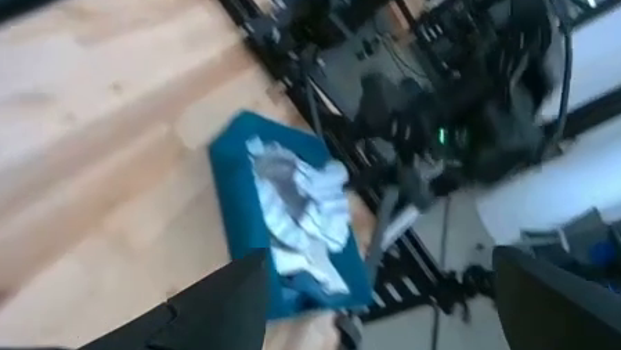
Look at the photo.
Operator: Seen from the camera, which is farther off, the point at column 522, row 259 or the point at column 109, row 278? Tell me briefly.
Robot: The point at column 109, row 278 is further away.
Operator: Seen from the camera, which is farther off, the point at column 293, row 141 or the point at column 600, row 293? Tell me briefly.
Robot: The point at column 293, row 141 is further away.
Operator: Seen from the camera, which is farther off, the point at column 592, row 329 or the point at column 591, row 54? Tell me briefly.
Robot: The point at column 591, row 54 is further away.
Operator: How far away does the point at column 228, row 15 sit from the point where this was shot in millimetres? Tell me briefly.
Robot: Roughly 771 millimetres.
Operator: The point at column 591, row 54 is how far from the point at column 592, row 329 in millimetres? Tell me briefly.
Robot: It's about 5186 millimetres.
